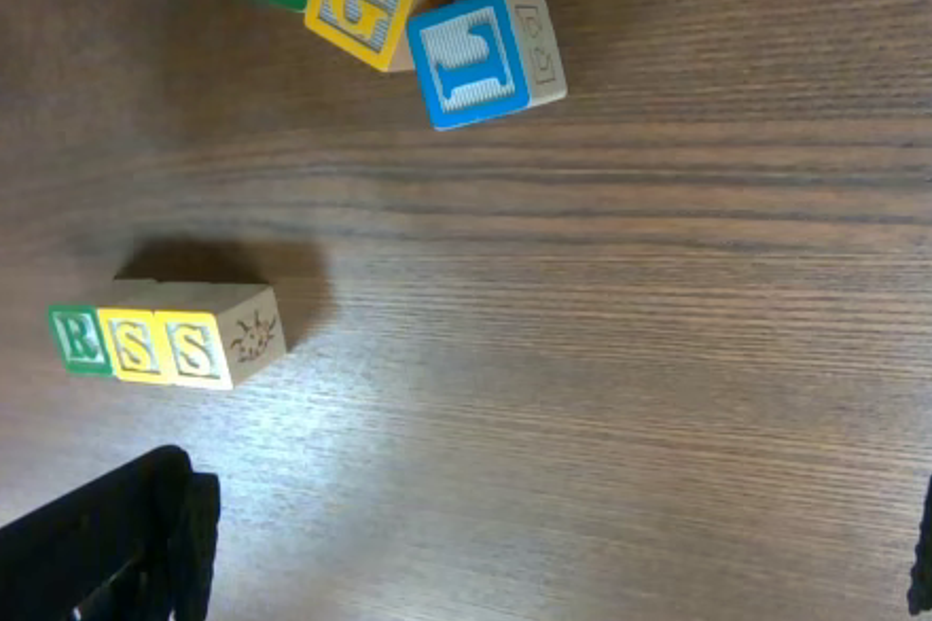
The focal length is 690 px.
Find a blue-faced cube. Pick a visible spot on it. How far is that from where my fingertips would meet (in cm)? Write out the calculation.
Where the fingertips would meet: pixel (532, 492), depth ≈ 9.5 cm
Blue-faced cube: pixel (481, 41), depth ≈ 17.6 cm
Ahead = object depth - fingertip depth = 17.6 - 9.5 = 8.1 cm
Right of the fingertips ≈ -1.3 cm
Down from the fingertips ≈ -8.6 cm
Total distance = √(ahead² + right² + down²) = √(8.1² + (-1.3)² + (-8.6)²) = 11.9 cm
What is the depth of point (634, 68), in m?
0.195
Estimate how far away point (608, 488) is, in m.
0.238
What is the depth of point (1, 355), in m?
0.346
